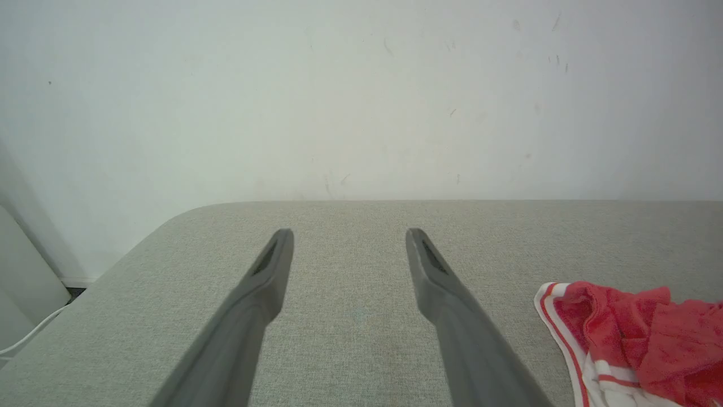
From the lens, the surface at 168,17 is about 43.0 centimeters away.
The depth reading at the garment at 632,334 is 18.9 centimeters.
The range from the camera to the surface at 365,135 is 51.7 centimeters.
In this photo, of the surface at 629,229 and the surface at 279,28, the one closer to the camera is the surface at 629,229.
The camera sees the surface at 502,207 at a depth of 37.3 centimeters.
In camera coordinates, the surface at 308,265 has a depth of 30.1 centimeters.
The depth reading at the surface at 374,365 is 20.1 centimeters.
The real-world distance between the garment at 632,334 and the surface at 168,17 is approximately 68.0 centimeters.
